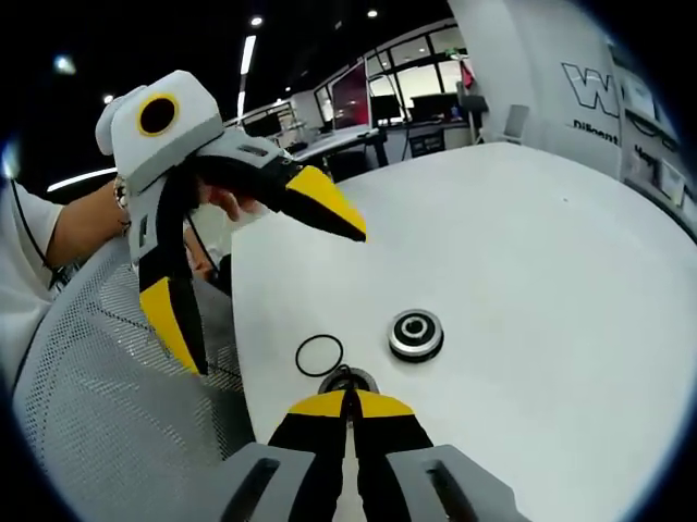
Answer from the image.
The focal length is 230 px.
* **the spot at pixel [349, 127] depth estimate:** 0.65 m
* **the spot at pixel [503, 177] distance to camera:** 0.41 m
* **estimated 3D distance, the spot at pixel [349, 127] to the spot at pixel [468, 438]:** 0.82 m
